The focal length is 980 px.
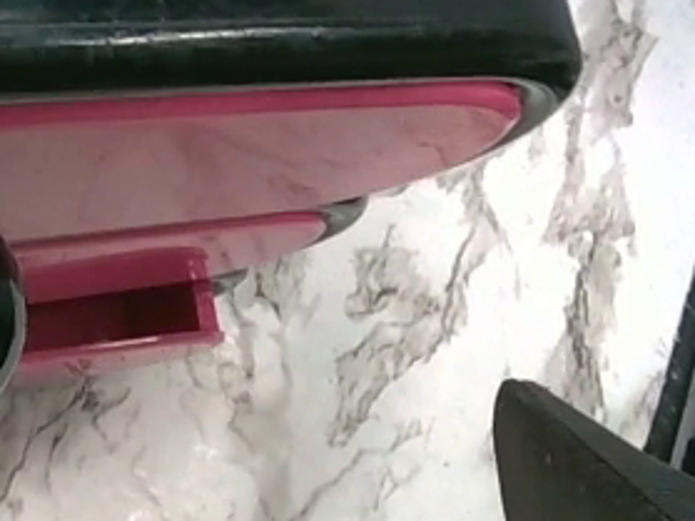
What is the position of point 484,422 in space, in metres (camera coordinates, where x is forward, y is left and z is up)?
(0.331, -0.046, -0.054)

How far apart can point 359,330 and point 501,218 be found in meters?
0.07

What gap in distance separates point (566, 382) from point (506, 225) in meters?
0.06

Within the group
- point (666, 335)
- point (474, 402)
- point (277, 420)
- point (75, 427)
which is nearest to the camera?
point (75, 427)

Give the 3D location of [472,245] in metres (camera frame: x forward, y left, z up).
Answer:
(0.346, -0.043, 0.005)

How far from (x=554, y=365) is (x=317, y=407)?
9.7cm

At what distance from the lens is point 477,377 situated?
0.33 meters

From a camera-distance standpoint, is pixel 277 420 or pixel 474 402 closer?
pixel 277 420

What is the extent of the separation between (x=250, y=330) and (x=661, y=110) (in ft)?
0.69

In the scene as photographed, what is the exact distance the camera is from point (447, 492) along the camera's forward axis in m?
0.32

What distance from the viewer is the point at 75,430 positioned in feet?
0.86

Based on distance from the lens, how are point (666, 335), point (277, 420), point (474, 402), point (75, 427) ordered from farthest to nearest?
1. point (666, 335)
2. point (474, 402)
3. point (277, 420)
4. point (75, 427)

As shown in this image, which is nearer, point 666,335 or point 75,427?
point 75,427

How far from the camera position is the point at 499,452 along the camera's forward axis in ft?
0.49

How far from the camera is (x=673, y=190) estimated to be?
1.326 ft

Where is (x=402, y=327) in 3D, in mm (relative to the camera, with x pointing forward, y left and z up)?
(324, -18, -22)

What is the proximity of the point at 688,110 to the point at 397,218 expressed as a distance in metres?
0.16

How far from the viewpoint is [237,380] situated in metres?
0.29

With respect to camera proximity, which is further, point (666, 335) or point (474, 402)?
point (666, 335)

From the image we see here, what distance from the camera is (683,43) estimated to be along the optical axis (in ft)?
1.40

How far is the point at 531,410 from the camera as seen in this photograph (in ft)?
0.43

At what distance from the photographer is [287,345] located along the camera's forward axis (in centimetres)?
30.1

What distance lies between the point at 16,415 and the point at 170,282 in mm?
67
